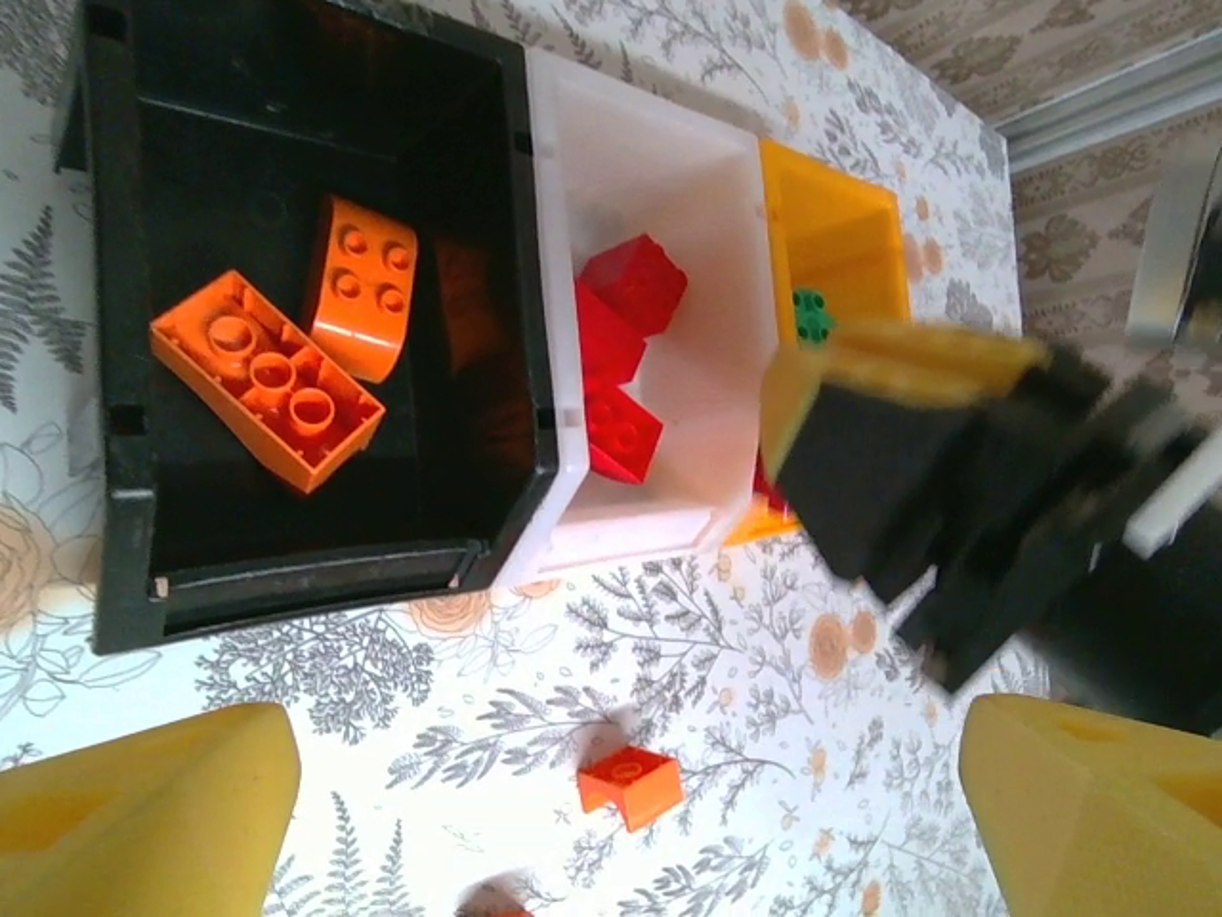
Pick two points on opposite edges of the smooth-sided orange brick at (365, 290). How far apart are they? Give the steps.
Real span ≈ 3.2 cm
Edges: (314, 281), (409, 299)
Span in pixels = √((409 − 314)² + (299 − 281)²) = 97 px
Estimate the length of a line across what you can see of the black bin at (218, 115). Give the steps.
Real span ≈ 11.8 cm
Edges: (99, 326), (538, 293)
Span in pixels = √((538 − 99)² + (326 − 293)²) = 440 px
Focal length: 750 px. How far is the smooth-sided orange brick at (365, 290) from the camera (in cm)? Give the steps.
Depth = focal length × real span ÷ span in pixels = 750 × 3.2 ÷ 97 = 24.7 cm
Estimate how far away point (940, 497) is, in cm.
18.0
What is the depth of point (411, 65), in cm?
23.0
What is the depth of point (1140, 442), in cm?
17.0
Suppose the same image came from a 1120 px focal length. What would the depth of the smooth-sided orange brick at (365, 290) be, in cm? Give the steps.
Depth = focal length × real span ÷ span in pixels = 1120 × 3.2 ÷ 97 = 36.9 cm
